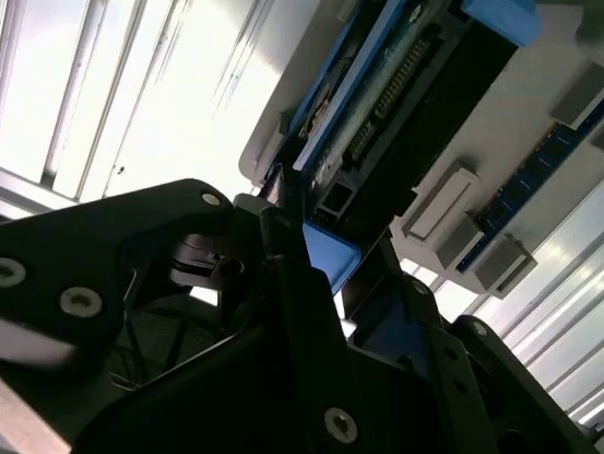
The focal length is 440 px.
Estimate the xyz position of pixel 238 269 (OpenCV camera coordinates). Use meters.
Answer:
(-0.016, 0.011, 0.109)

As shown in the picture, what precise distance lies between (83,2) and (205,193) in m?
0.20

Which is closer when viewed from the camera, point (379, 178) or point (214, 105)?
point (379, 178)

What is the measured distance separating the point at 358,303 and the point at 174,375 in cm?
7.4

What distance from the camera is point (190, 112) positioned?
26.8 cm

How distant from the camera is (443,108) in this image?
0.11m

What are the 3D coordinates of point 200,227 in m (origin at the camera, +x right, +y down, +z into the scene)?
(-0.023, 0.000, 0.099)

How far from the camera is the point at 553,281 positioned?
0.33 meters

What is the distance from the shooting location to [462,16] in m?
0.10

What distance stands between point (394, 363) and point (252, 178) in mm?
201

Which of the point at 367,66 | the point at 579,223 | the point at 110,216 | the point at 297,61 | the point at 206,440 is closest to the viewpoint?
the point at 206,440

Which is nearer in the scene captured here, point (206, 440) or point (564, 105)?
point (206, 440)

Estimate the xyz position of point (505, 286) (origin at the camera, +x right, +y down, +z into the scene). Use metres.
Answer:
(0.138, 0.040, 0.294)

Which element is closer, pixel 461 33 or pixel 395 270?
pixel 461 33

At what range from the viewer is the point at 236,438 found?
0.06m

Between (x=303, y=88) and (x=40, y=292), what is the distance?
21.7 cm

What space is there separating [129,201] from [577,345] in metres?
0.39

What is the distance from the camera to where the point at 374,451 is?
2.43 inches

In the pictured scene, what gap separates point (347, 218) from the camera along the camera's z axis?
0.12 meters

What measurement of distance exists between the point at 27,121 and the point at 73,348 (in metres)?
0.27

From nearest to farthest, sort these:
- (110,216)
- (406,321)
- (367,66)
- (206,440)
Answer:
(206,440), (110,216), (406,321), (367,66)

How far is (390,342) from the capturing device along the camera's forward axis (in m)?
0.11

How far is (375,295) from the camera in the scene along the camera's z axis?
12.6 centimetres
